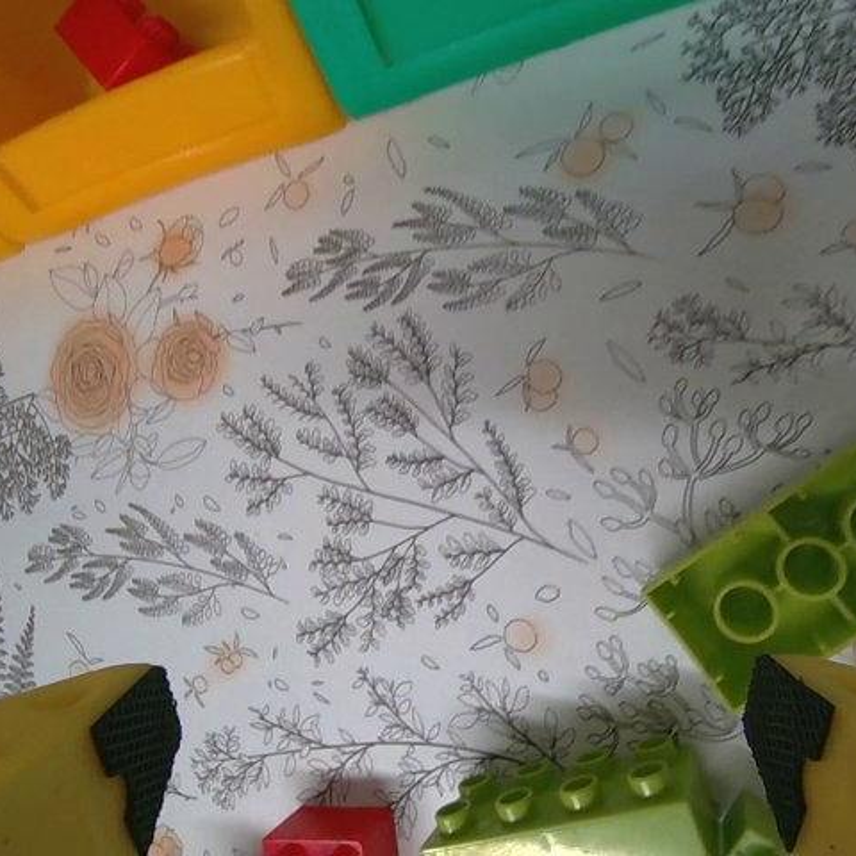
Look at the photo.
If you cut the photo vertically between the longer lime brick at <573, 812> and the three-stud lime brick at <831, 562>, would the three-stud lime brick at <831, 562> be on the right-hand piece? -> yes
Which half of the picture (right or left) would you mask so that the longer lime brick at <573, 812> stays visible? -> left
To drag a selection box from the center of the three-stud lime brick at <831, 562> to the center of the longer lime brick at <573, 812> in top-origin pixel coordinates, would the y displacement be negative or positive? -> positive
